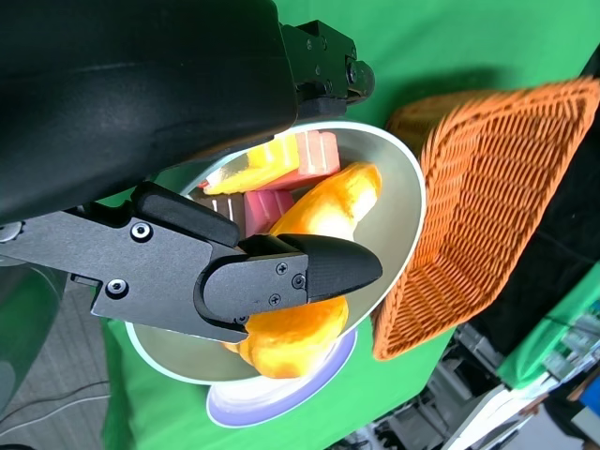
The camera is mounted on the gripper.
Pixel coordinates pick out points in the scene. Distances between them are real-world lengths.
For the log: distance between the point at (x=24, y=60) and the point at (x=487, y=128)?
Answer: approximately 402 mm
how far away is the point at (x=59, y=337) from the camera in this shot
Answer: approximately 1082 mm
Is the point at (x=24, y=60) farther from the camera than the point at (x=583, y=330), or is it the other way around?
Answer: the point at (x=583, y=330)
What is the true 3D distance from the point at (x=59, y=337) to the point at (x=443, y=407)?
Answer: approximately 1300 mm
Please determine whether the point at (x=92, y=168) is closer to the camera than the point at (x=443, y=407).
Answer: yes
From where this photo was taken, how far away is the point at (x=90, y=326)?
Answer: approximately 1108 mm
